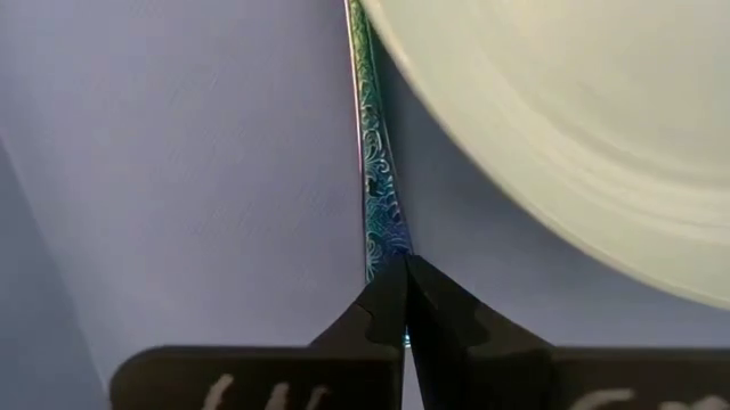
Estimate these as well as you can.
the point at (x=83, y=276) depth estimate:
11 cm.
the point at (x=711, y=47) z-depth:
9 cm.
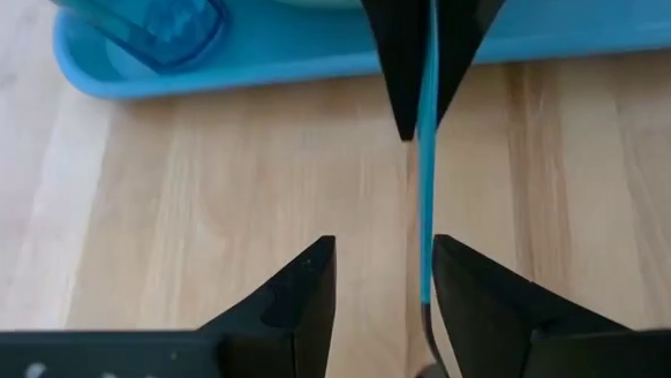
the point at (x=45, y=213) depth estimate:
24 cm.
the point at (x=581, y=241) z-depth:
15 cm.
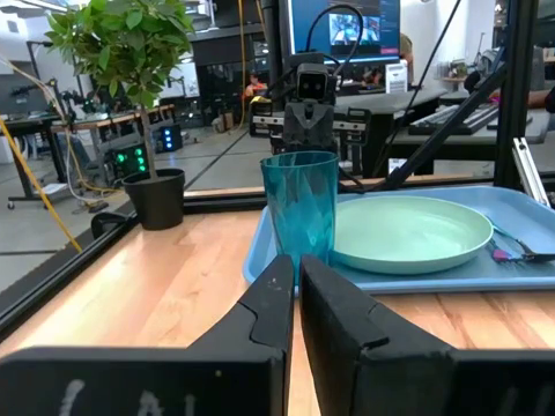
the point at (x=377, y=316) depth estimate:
7 cm.
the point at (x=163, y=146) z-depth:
602 cm.
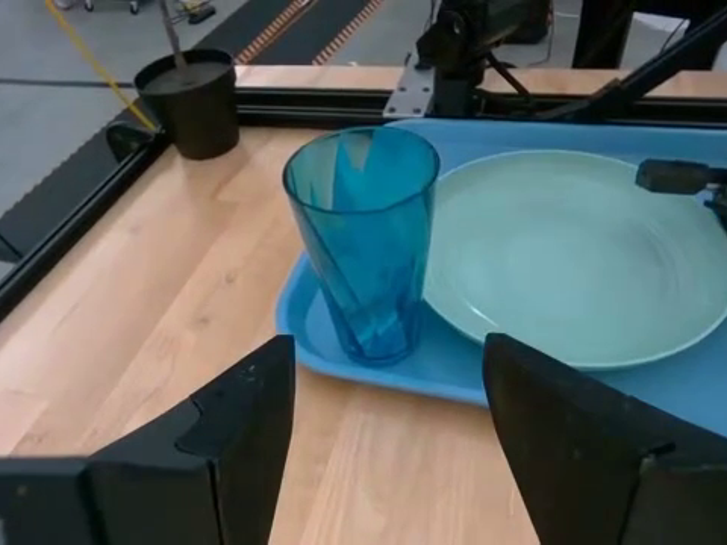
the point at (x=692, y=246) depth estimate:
39 cm.
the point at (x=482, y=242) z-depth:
44 cm.
